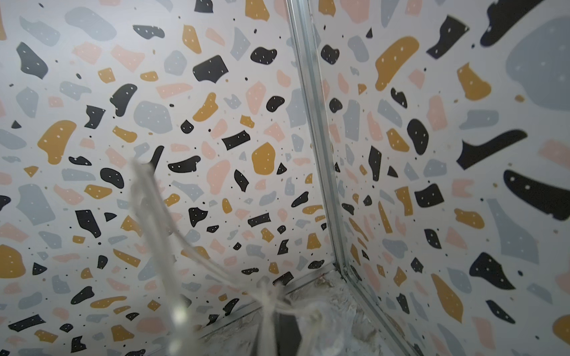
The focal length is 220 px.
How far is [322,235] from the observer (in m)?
0.61

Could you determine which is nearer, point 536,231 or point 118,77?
point 536,231

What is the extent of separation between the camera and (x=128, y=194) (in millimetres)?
419

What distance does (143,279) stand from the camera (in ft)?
1.58

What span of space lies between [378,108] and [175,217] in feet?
1.40

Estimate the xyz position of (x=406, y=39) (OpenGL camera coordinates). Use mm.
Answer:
(139, 149, -266)

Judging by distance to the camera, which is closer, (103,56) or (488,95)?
(488,95)

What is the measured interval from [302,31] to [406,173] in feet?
0.98

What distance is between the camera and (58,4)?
316 millimetres

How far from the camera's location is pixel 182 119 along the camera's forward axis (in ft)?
1.35

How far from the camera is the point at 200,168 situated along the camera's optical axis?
1.479ft

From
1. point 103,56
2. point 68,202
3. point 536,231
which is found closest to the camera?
point 536,231

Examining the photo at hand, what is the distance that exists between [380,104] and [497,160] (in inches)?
6.15

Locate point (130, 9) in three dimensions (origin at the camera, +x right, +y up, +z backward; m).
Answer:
(-0.238, 0.241, -0.345)

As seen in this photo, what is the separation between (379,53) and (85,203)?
541mm

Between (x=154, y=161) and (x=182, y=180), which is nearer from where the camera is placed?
(x=154, y=161)

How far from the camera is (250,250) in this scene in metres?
0.55

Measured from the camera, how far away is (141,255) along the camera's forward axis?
0.46 m

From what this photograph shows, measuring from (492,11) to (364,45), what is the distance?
15.7 cm

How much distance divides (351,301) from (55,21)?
711mm

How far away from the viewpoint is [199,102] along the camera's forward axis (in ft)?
1.36

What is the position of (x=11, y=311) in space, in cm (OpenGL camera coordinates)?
(-53.1, -24.2, -41.0)

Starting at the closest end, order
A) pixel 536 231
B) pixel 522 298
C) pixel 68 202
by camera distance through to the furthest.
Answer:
pixel 536 231 < pixel 522 298 < pixel 68 202
